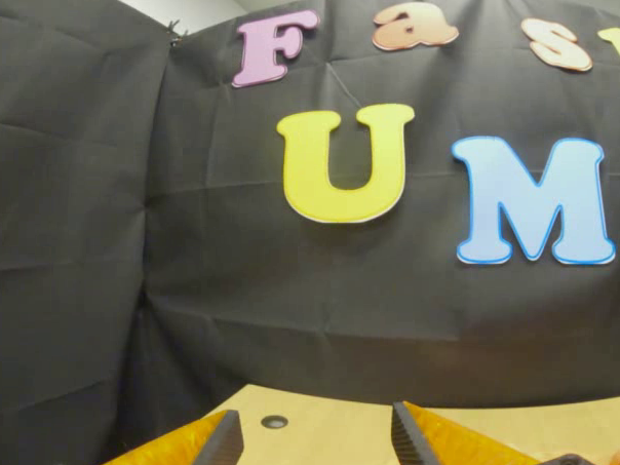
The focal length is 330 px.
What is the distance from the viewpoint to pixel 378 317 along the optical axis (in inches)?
27.27

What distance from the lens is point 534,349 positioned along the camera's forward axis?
0.553 m

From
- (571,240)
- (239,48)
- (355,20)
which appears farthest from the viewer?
(239,48)

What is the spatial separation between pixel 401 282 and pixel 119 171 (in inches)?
35.37

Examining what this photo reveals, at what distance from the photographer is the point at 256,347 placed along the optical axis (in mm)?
799

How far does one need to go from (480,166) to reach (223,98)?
75.4 centimetres

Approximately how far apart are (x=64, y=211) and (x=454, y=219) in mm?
967

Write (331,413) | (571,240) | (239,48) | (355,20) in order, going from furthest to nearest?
(239,48) → (355,20) → (331,413) → (571,240)

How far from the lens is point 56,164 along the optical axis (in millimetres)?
679

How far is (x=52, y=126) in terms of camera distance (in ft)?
2.141

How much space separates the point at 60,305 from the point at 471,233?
1016mm

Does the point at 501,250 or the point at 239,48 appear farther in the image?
the point at 239,48

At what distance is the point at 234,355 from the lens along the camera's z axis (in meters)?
0.823

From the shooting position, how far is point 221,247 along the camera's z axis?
2.824 ft

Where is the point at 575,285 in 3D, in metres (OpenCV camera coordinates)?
(0.565, 0.111, 0.522)

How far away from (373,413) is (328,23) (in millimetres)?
1199

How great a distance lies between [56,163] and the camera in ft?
2.228

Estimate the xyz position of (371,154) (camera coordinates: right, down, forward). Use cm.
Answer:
(14.0, -20.7, 73.4)

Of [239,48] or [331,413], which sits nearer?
[331,413]

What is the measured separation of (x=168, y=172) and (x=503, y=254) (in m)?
0.963

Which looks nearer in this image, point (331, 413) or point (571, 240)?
point (571, 240)

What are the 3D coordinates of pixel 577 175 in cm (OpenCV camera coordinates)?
(58.0, -16.2, 53.3)

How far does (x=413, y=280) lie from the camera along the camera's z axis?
672 mm
